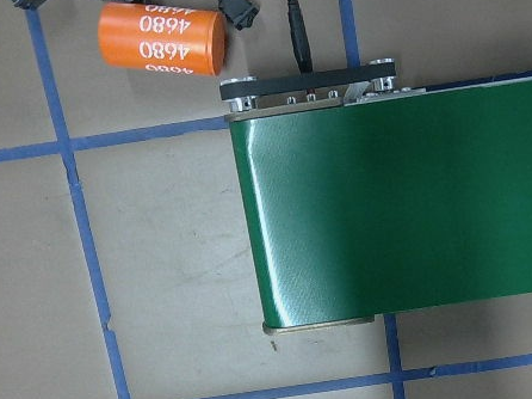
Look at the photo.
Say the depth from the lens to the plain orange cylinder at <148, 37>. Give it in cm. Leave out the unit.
39
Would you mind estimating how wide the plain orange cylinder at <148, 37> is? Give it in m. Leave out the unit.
0.04
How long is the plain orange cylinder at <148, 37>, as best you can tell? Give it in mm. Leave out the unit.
87
